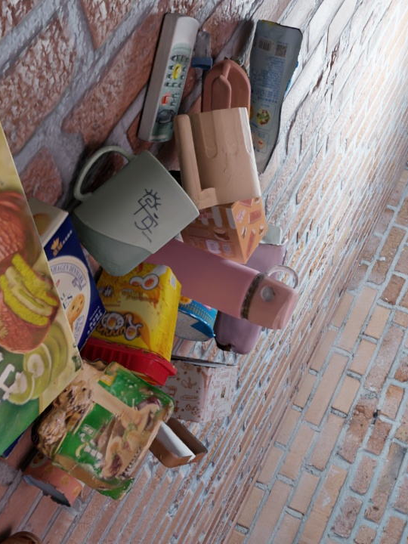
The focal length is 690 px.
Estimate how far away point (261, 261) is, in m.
1.10
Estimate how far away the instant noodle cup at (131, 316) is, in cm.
79.4
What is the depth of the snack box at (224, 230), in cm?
92.4
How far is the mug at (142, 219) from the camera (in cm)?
67.7
